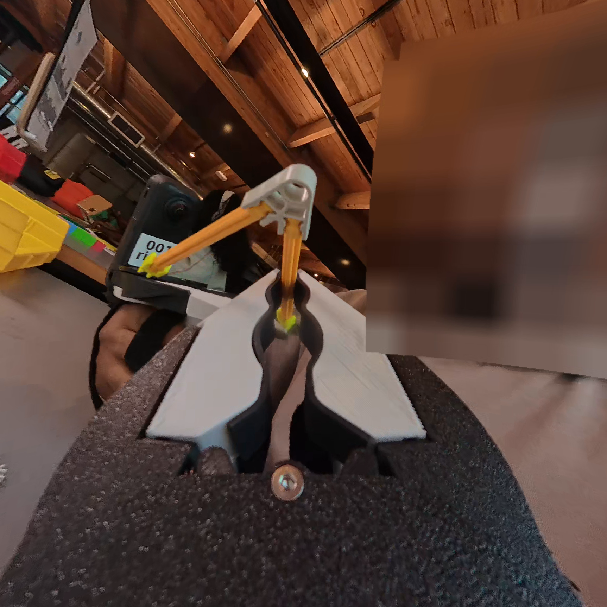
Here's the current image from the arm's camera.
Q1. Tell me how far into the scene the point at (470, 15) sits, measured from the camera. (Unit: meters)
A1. 2.075 meters.

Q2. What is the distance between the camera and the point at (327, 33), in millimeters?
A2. 2708 millimeters.

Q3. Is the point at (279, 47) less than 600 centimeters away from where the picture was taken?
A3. Yep.

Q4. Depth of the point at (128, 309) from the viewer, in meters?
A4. 0.213 meters.

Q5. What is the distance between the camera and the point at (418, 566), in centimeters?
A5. 4.3 centimeters.

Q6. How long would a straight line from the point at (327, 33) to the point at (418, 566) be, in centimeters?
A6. 372.8 centimeters.

